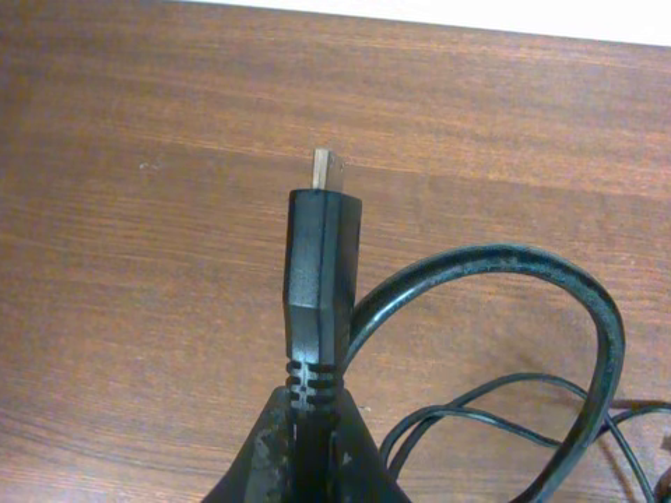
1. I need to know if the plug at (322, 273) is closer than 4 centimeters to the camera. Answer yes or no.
no
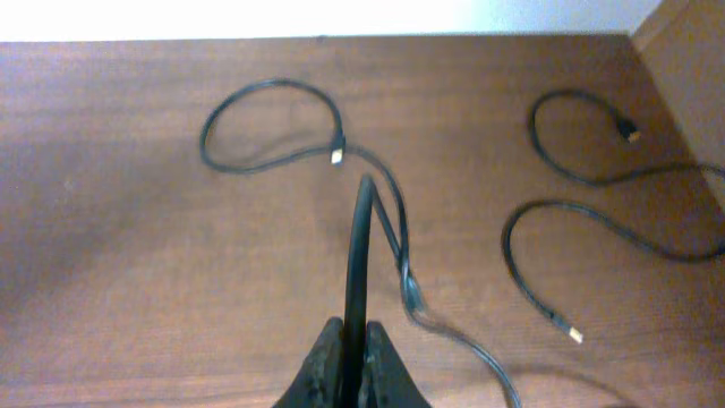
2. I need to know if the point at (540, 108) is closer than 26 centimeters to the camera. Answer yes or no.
no
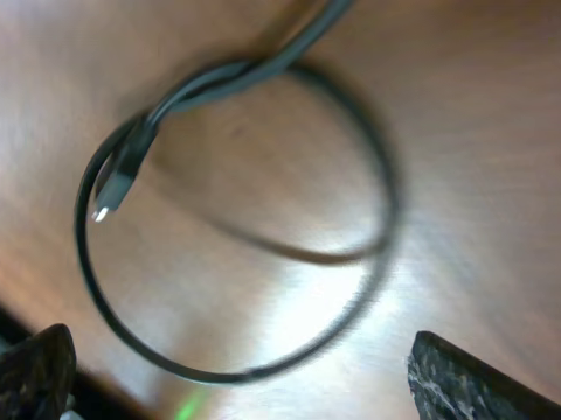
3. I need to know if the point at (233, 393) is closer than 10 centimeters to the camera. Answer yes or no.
no
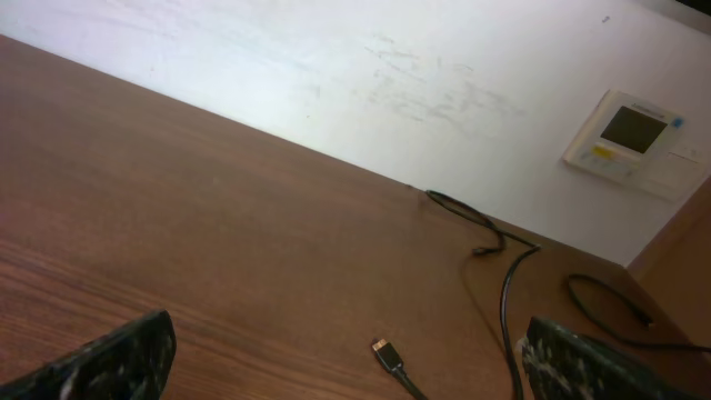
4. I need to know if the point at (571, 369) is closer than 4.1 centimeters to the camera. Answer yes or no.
no
